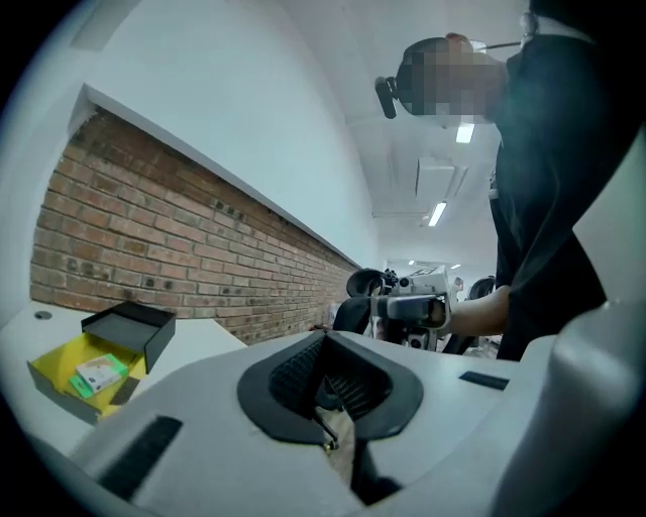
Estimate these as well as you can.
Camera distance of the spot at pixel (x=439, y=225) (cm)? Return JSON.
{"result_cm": 359.7}
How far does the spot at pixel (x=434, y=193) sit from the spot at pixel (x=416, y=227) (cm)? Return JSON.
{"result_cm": 168.8}
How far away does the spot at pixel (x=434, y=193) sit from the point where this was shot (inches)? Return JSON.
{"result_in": 93.9}
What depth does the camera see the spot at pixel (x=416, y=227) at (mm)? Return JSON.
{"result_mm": 3926}
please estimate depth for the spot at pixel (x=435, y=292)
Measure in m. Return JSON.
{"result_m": 0.219}
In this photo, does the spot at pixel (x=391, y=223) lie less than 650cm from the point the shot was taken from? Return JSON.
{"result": true}
